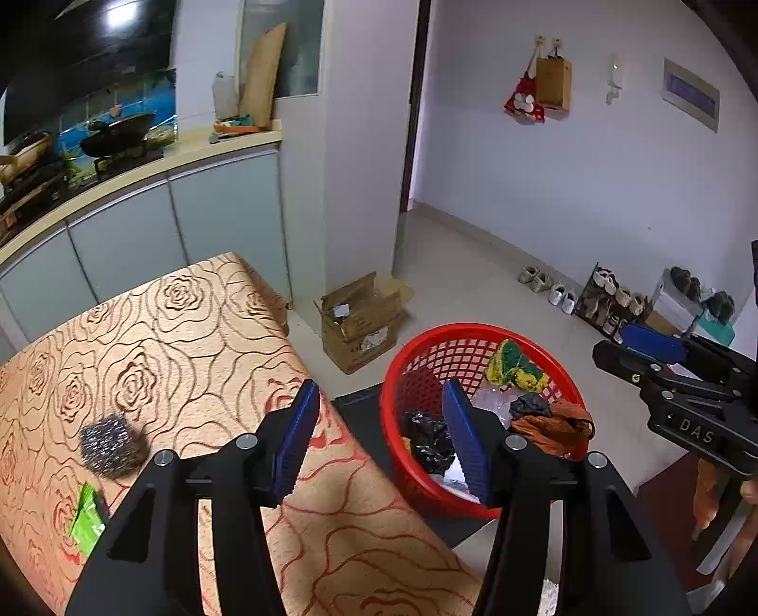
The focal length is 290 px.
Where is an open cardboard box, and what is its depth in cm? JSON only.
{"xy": [360, 321], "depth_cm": 94.2}
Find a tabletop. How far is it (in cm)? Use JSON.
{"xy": [199, 340], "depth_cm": 25.2}
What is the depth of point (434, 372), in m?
0.330
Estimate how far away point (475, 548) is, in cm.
60.2
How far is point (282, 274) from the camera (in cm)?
114.3
